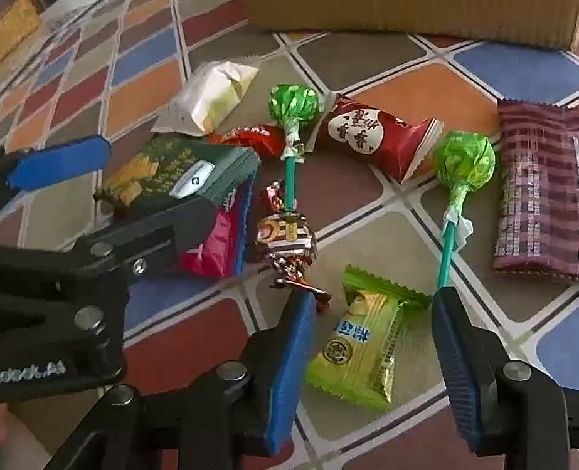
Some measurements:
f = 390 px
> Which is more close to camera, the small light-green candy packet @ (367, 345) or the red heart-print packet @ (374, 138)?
small light-green candy packet
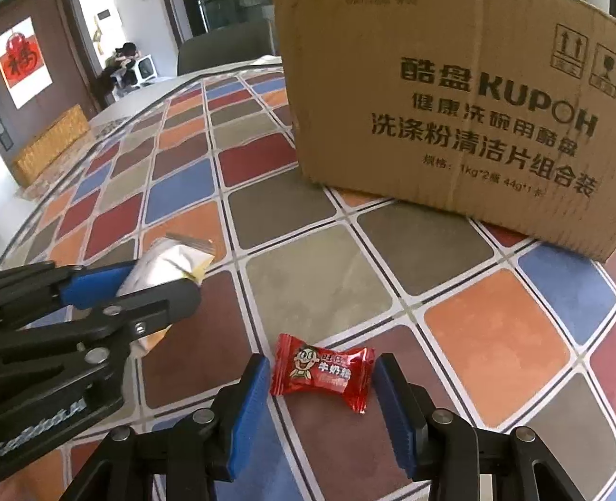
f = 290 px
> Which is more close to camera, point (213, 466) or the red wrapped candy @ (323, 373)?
point (213, 466)
